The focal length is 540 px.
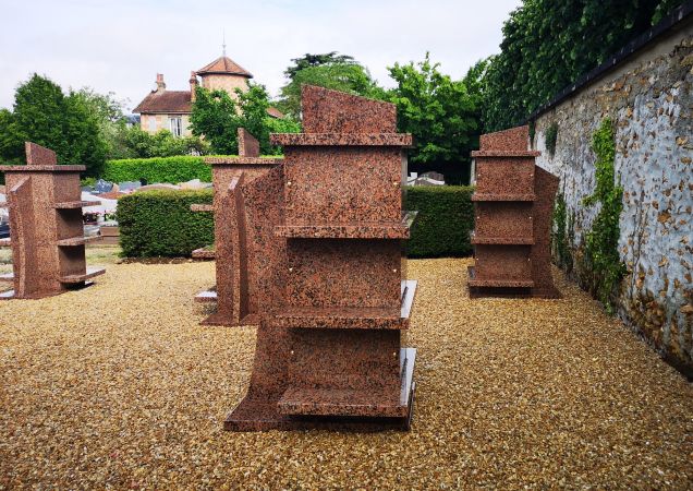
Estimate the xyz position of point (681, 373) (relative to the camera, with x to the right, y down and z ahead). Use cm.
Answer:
(308, 118, 498)

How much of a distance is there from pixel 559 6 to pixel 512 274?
5890mm

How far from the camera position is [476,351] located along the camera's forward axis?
5.78m

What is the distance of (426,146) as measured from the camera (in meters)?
23.0

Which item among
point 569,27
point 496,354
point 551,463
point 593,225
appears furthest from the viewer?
point 569,27

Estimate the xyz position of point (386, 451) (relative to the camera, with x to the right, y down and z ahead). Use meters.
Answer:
(0.27, 1.38, 3.63)

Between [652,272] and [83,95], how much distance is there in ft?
186

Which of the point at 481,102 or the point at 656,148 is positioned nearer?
the point at 656,148

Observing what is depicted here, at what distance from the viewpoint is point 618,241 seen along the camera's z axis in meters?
6.99

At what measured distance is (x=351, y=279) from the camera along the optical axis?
152 inches

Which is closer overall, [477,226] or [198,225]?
[477,226]

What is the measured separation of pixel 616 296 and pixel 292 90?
1632 inches

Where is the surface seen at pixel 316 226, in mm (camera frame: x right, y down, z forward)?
(-204, -130, 3689)

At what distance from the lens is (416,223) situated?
12.5m

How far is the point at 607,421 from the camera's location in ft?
13.3

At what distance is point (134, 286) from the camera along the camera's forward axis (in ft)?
32.5

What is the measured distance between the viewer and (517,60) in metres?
15.3

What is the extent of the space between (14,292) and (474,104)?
62.1ft

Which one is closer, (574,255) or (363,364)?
(363,364)

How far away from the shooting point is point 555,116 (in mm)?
11305

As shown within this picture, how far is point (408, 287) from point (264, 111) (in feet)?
98.6

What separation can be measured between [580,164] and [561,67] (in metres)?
3.37

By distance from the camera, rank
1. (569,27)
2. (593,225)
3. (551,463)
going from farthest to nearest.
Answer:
(569,27) > (593,225) > (551,463)
